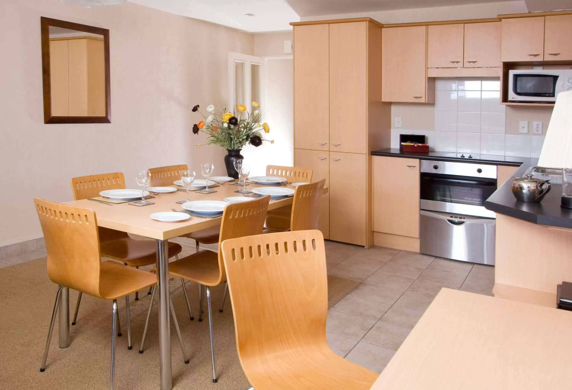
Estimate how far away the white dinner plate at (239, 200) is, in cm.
311.1
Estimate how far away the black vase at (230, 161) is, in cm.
466.0
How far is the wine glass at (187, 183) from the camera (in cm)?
320.7
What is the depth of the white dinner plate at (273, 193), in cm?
339.6
